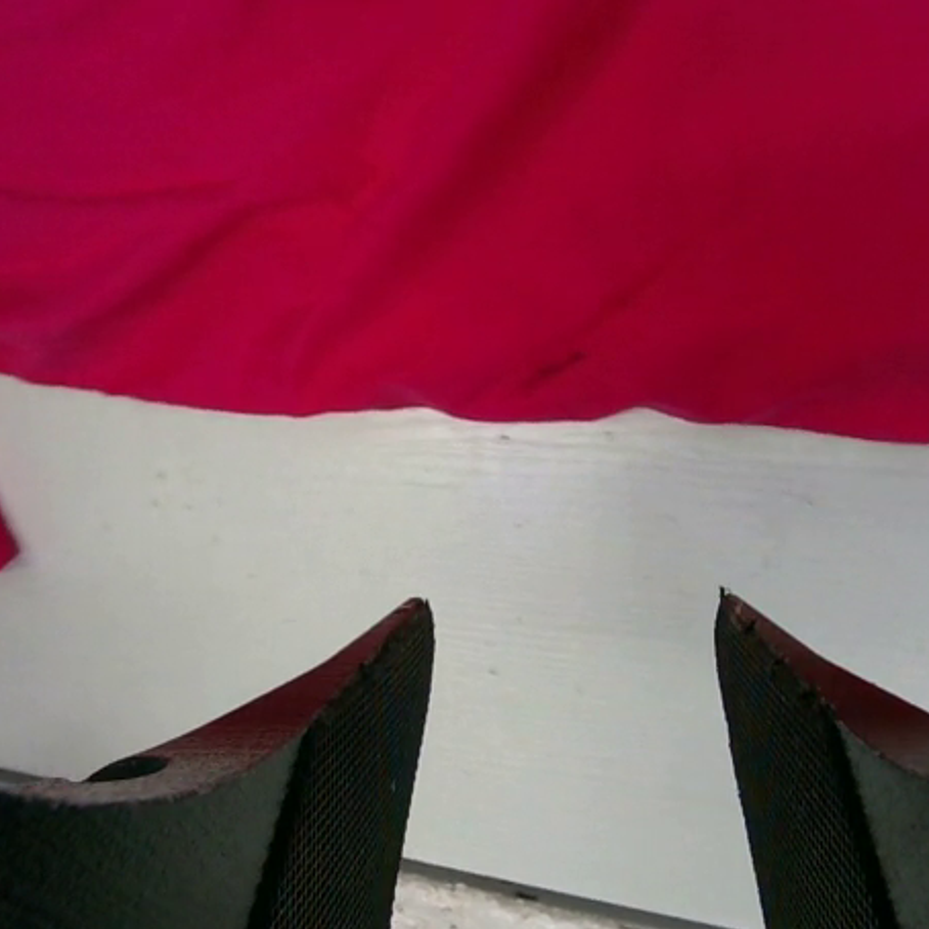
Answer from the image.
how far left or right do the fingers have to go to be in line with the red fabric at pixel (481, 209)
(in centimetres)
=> 2.6 centimetres to the left
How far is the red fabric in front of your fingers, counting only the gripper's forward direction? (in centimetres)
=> ~11.4 centimetres
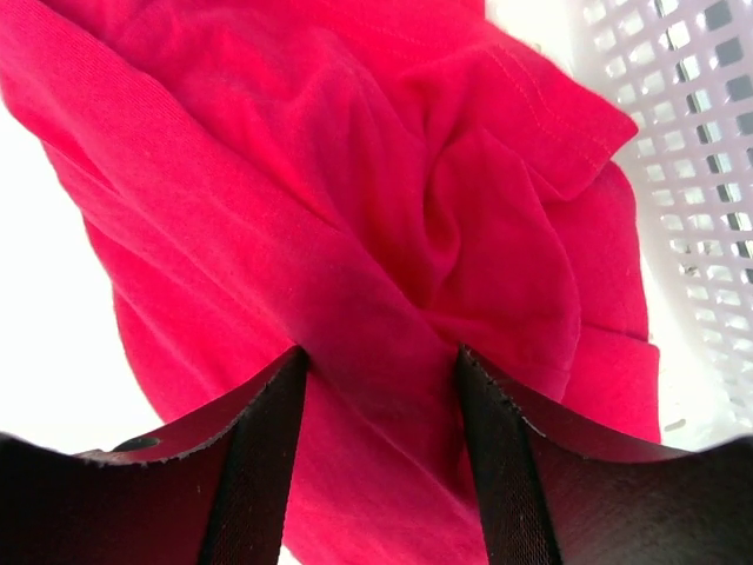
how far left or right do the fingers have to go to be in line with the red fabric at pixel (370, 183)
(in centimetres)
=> 0.4 centimetres to the left
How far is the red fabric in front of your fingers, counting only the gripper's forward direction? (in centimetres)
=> ~3.4 centimetres
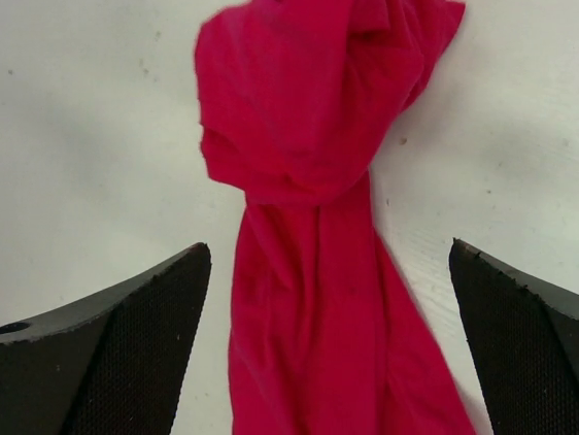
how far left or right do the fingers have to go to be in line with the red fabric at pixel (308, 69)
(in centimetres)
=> 1.2 centimetres to the left
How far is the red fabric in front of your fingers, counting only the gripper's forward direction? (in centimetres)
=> ~11.1 centimetres
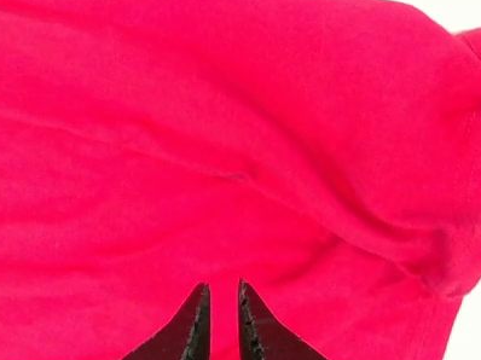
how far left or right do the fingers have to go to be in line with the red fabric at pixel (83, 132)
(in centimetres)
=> 7.3 centimetres to the left
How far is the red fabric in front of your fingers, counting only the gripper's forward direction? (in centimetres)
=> ~11.0 centimetres
